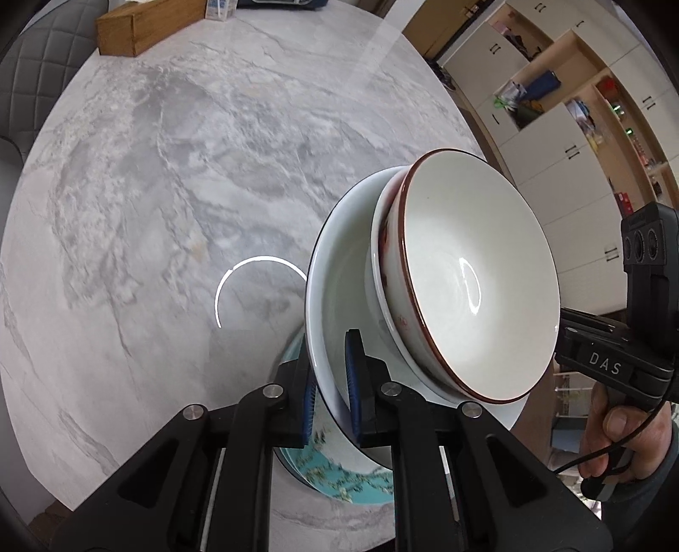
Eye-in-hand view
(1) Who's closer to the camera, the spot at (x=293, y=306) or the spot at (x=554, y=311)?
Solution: spot at (x=554, y=311)
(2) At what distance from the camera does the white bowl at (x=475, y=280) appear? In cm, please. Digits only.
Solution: 13.9
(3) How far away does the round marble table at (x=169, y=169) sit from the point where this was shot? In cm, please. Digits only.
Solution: 24.8
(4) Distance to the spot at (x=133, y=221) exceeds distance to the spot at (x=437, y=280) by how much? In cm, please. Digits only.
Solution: 8.8
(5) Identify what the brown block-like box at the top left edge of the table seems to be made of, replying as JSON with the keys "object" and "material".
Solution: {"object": "brown box", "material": "wood"}
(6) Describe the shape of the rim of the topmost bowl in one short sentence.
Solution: The rim of the topmost bowl is round.
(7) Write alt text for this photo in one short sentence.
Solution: A black gripper holds the rim of a dish in a stack of bowls above a grey marble-patterned table.
